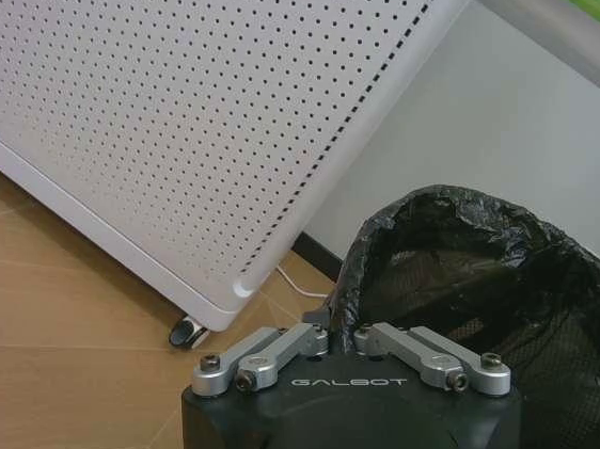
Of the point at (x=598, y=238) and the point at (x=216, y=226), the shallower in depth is the point at (x=216, y=226).
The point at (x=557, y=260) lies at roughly 25.7 centimetres from the camera.
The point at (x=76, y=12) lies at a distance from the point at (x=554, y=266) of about 61.9 centimetres.
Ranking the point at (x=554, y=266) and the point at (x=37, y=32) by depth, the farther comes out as the point at (x=37, y=32).
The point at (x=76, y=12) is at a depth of 55.2 centimetres.
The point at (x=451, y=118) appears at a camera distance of 84.0 centimetres.
